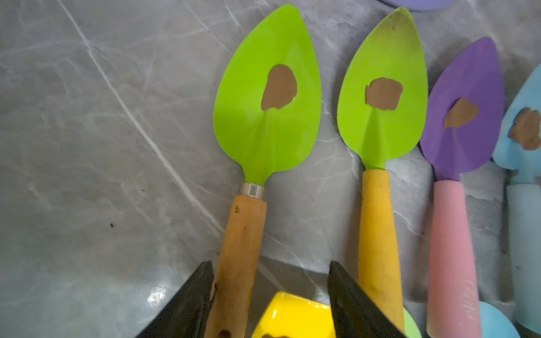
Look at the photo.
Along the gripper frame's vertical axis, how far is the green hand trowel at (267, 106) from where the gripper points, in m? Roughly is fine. Up: 0.06 meters
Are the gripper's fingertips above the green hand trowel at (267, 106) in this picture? No
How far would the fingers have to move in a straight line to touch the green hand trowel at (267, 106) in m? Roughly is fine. Approximately 0.10 meters
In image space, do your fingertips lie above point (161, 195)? No
